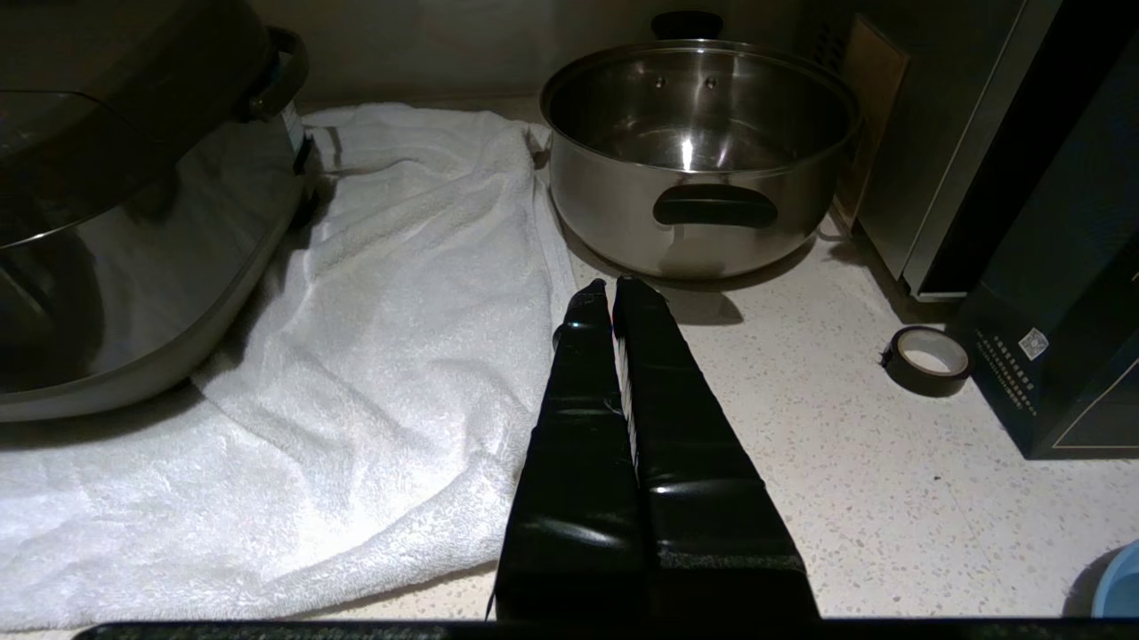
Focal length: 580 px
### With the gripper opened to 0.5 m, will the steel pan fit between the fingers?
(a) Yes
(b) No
a

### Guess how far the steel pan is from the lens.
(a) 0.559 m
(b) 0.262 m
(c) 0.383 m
a

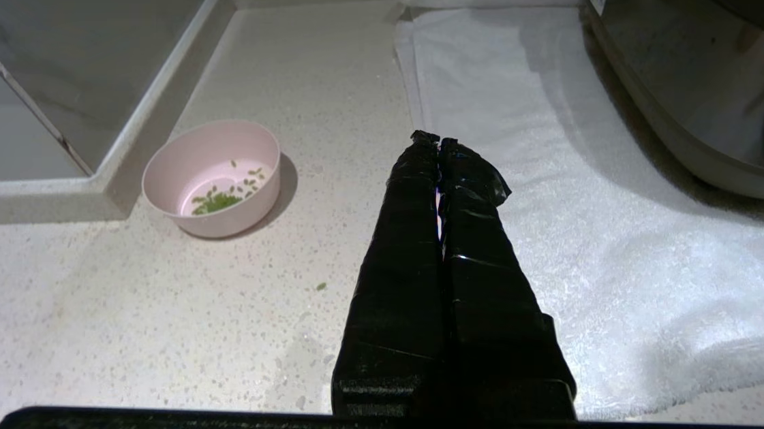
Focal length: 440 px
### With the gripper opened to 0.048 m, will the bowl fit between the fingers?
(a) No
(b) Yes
a

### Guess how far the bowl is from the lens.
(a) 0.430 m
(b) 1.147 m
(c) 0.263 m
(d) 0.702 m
a

